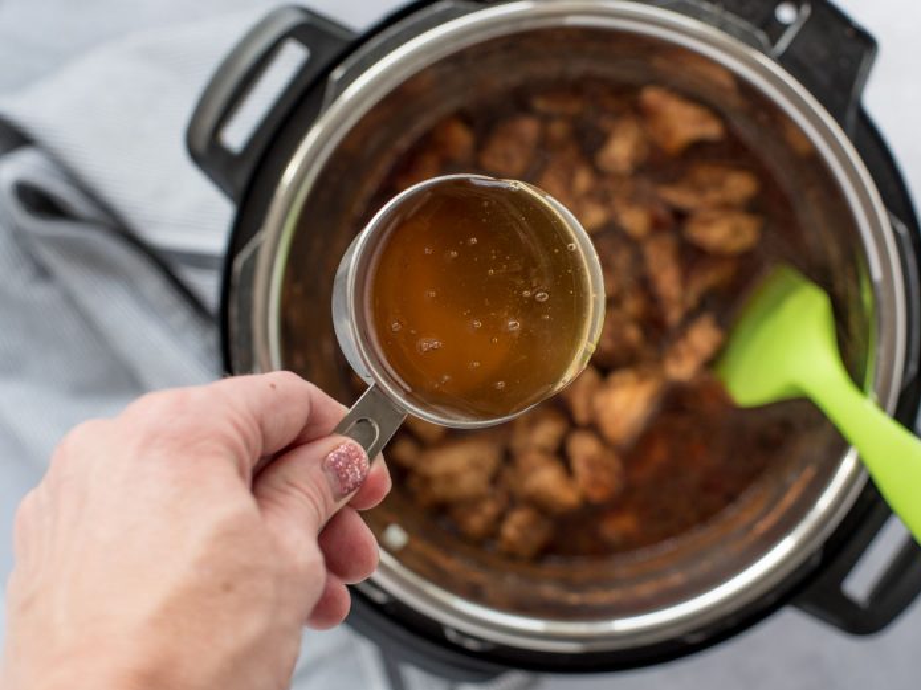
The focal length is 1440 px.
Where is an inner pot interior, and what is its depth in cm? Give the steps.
Position in the image: (786, 239)
Endpoints: (457, 53), (722, 583)
Span in the image = √((722 - 457)² + (583 - 53)²) = 593 px
True span ≈ 21.6 cm
Depth = focal length × true span / span in the image = 1440 × 21.6 / 593 = 52.5 cm
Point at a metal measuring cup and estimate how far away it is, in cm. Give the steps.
Position in the image: (369, 355)
Endpoints: (337, 427), (583, 228)
Span in the image = √((583 - 337)² + (427 - 228)²) = 316 px
True span ≈ 9.3 cm
Depth = focal length × true span / span in the image = 1440 × 9.3 / 316 = 42.4 cm
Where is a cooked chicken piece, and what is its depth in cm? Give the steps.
Position in the image: (710, 187)
Endpoints: (659, 194), (757, 182)
Span in the image = √((757 - 659)² + (194 - 182)²) = 99 px
True span ≈ 3.7 cm
Depth = focal length × true span / span in the image = 1440 × 3.7 / 99 = 53.8 cm
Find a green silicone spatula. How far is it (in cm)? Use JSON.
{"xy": [884, 446], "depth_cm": 45.5}
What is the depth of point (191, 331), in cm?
57.1
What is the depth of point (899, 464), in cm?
44.6
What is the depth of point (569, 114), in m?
0.537
